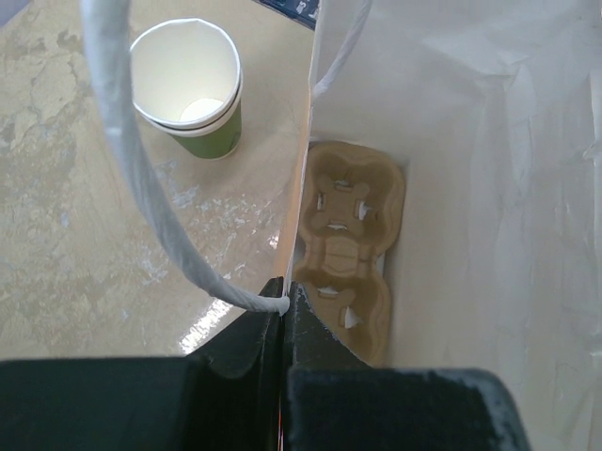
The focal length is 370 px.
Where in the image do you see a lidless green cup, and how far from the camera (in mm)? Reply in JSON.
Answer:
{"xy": [188, 85], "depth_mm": 333}

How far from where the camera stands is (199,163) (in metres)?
0.394

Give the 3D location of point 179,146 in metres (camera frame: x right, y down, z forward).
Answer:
(-0.138, -0.089, 0.395)

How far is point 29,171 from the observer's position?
38.2cm

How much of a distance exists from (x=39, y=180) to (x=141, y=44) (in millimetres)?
208

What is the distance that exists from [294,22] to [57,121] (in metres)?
0.286

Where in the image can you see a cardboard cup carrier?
[343,244]

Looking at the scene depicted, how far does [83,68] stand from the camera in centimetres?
40.1

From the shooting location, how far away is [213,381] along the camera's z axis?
41mm

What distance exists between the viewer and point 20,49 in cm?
40.0

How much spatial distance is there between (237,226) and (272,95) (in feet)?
0.502

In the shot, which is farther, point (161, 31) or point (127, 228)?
point (127, 228)

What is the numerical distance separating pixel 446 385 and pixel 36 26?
543 mm

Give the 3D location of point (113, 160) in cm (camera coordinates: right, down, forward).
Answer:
(-20.7, -7.3, 38.9)

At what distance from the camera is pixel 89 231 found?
0.378 metres

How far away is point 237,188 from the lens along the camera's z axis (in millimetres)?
393

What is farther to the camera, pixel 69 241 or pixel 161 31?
pixel 69 241

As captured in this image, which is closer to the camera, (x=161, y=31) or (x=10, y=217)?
(x=161, y=31)

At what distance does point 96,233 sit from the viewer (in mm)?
378
